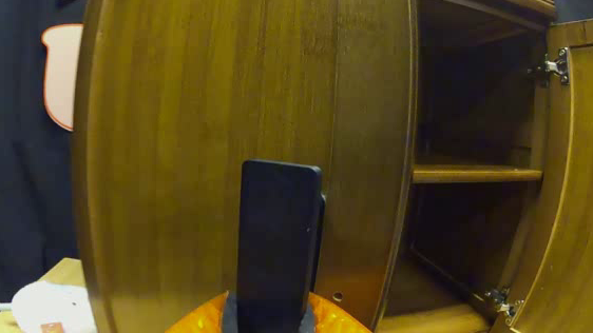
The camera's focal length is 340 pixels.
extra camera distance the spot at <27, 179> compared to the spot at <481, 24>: 320 millimeters.
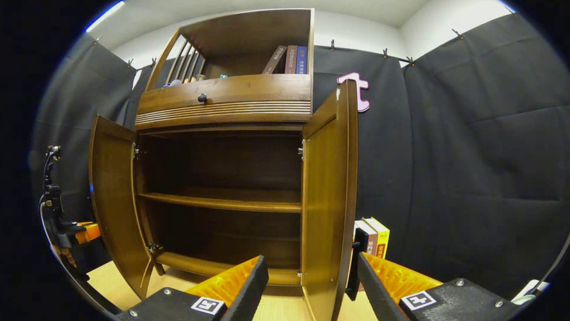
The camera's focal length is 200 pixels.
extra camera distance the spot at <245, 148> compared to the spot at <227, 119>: 416 millimeters.
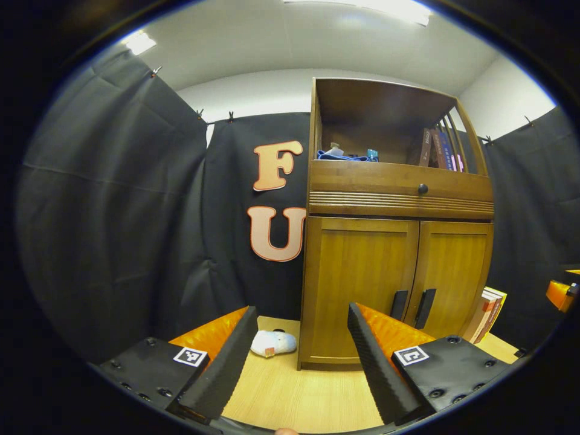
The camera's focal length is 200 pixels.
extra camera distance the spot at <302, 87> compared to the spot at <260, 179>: 269 millimeters.
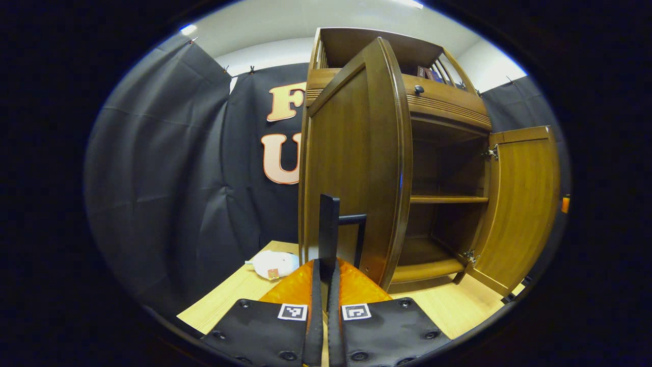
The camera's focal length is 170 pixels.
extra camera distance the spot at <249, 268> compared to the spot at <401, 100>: 430 millimeters.
